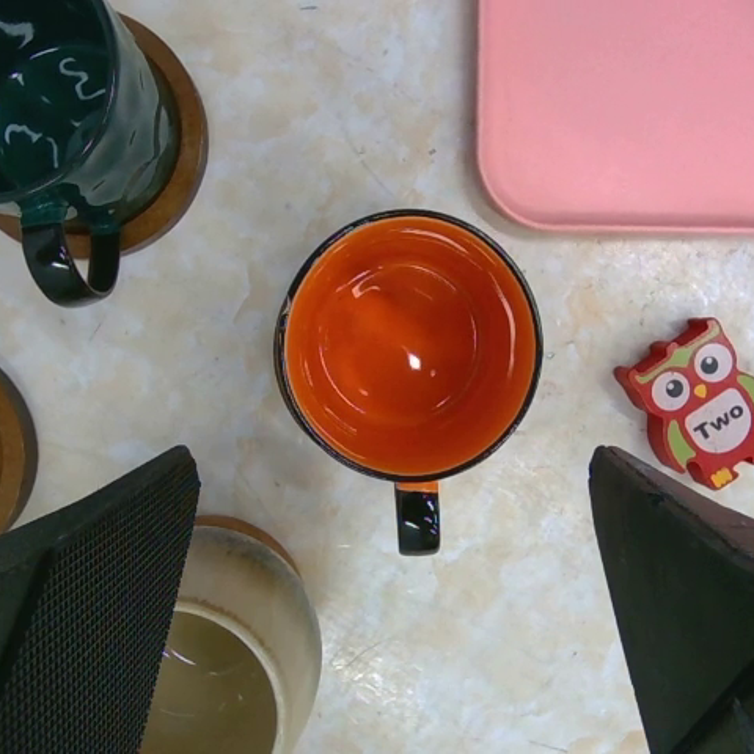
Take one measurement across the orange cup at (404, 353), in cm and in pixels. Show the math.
Real size ≈ 8.9 cm
Edges: (336, 459), (483, 234)
Apparent size = √((483 - 336)² + (459 - 234)²) = 269 px
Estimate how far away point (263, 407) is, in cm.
31.6
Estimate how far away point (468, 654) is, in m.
0.328
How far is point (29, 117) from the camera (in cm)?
29.1
